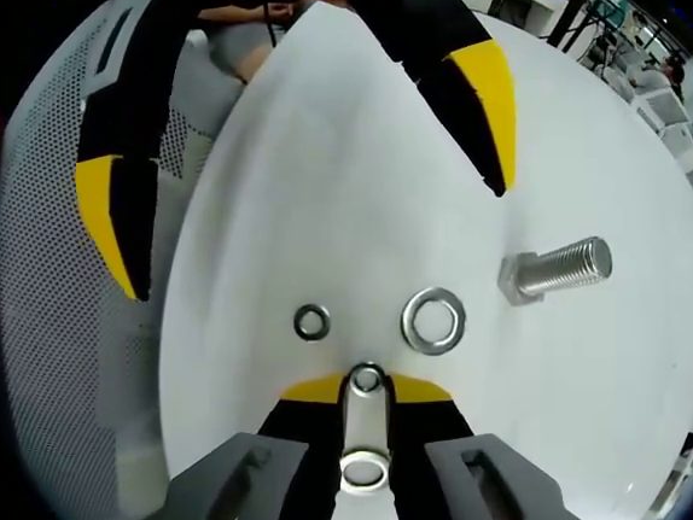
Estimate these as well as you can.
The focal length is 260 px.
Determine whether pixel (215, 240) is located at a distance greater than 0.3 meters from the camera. no
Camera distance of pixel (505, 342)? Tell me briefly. I'd estimate 0.120 meters.
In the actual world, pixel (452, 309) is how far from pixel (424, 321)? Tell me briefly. My estimate is 0.016 meters.
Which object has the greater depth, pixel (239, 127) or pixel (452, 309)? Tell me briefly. I think pixel (239, 127).
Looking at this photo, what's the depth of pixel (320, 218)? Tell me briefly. 0.138 meters.
